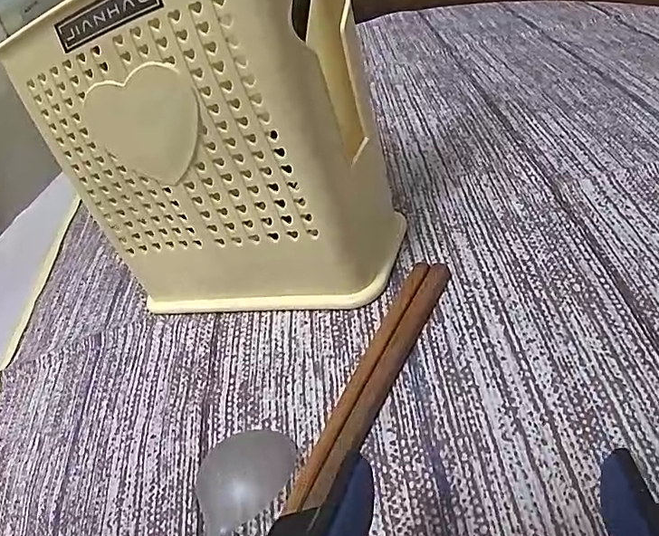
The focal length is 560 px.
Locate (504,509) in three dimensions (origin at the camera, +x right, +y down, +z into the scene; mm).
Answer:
(46, 67, 139)

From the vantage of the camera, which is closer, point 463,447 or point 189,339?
point 463,447

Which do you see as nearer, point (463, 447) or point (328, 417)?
point (463, 447)

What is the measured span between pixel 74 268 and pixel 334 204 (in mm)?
235

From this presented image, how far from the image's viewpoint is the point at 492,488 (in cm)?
14.6

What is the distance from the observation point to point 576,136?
0.907ft

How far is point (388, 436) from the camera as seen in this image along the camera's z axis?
6.82 inches

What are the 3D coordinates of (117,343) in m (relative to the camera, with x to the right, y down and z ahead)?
(-0.111, 0.035, 0.271)

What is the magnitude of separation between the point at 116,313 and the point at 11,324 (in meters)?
0.114

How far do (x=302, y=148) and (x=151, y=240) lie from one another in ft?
0.319

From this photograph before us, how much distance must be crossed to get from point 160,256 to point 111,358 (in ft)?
0.196

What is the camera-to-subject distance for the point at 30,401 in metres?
0.264

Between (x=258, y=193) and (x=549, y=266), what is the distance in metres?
0.115

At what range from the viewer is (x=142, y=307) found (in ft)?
0.941

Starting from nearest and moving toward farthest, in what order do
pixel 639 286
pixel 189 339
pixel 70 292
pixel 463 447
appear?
pixel 463 447 → pixel 639 286 → pixel 189 339 → pixel 70 292

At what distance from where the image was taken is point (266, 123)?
181 millimetres

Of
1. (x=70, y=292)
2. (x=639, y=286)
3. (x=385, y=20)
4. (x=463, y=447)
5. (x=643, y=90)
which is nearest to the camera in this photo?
(x=463, y=447)

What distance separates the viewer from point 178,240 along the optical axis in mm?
239

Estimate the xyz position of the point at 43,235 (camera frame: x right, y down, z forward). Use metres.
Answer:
(-0.246, -0.032, 0.430)

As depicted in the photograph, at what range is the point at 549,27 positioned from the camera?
432mm

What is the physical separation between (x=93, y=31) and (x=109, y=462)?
0.162 m

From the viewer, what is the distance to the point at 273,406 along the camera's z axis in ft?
0.662

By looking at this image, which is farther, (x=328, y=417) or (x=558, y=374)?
(x=328, y=417)
